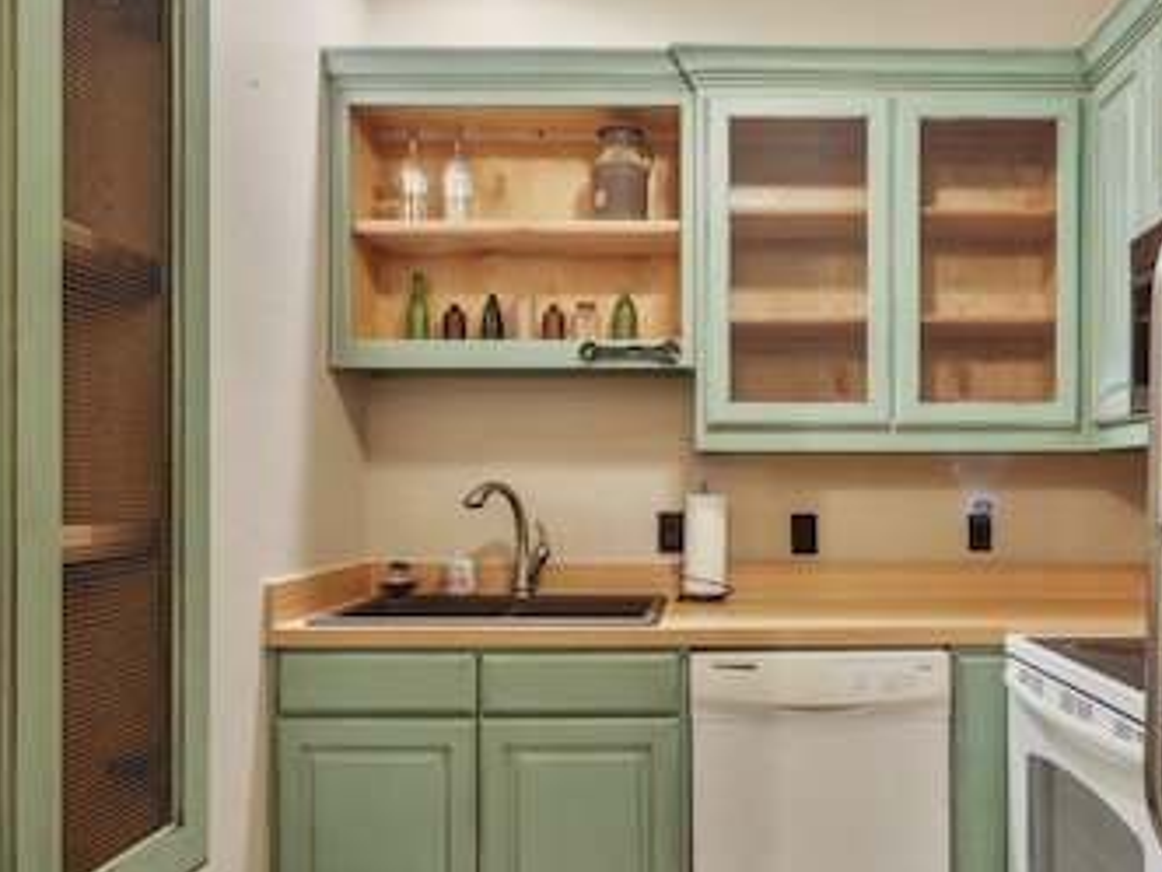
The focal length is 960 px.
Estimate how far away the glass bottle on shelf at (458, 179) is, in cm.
266.2
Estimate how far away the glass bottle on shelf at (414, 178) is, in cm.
267.2
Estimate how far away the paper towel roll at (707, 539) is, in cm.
266.8
